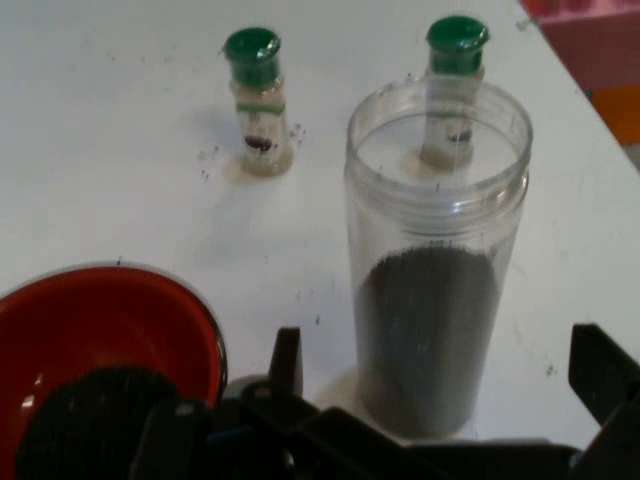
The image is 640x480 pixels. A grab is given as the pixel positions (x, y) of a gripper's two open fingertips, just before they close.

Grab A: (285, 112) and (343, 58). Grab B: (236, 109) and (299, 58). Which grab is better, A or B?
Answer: B

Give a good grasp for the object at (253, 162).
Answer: [[219, 69], [296, 92]]

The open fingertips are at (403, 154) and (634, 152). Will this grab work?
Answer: No

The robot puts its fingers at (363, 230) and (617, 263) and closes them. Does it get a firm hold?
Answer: No

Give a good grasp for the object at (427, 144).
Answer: [[321, 190], [555, 200]]

